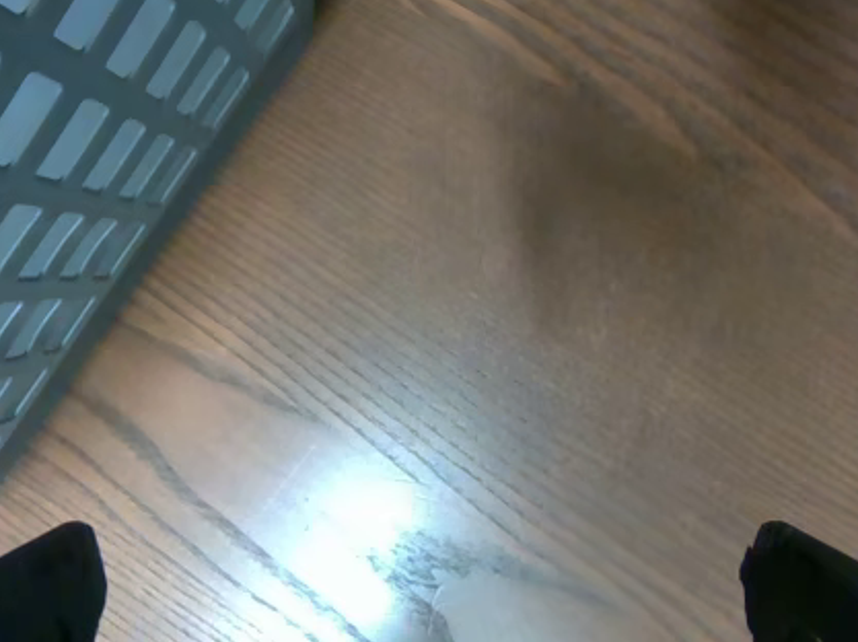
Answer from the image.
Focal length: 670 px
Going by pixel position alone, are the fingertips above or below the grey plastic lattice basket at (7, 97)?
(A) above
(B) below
(B) below

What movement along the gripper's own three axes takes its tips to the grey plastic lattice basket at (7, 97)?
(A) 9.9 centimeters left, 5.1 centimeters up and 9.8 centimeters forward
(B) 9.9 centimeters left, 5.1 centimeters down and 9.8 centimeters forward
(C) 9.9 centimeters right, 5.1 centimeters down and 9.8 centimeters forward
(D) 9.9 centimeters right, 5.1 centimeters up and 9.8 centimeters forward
(A) 9.9 centimeters left, 5.1 centimeters up and 9.8 centimeters forward

